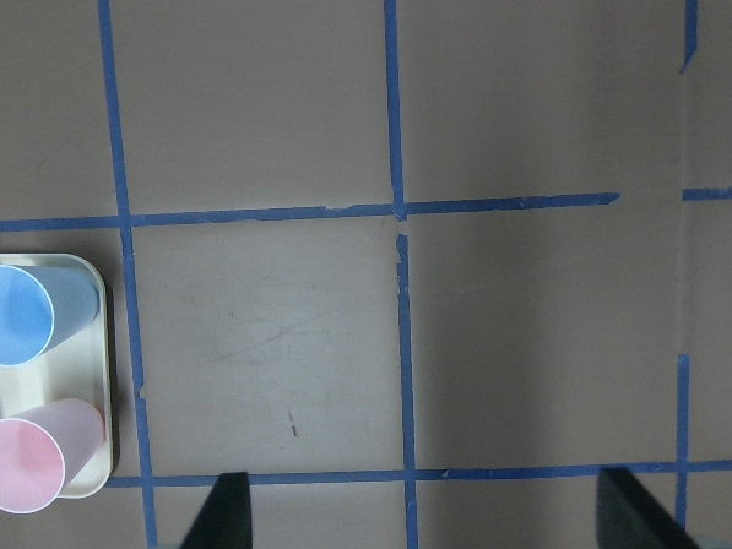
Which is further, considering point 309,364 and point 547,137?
point 309,364

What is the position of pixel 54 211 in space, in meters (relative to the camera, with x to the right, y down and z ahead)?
(-0.274, -0.056, 0.505)

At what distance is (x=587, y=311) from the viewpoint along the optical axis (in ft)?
1.603

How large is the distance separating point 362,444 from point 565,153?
0.309 meters

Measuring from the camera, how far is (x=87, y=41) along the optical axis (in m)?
0.487

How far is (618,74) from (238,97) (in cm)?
31.7

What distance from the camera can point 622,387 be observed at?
0.494 meters

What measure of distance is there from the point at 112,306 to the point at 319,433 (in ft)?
0.712

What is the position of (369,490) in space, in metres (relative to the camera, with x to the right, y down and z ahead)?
(0.003, 0.197, 0.517)

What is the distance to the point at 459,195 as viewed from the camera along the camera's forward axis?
1.587 ft

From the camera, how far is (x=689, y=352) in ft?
1.600

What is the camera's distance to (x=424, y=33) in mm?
471

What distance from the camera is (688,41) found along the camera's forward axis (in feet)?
1.509

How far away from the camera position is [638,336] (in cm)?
48.9

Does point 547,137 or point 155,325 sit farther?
point 155,325

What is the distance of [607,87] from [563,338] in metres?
0.214

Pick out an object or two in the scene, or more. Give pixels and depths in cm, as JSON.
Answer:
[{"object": "pink cup", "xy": [25, 466], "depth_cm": 48.0}, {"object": "blue cup", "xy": [17, 320], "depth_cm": 48.0}]

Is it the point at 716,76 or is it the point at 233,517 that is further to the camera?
the point at 716,76
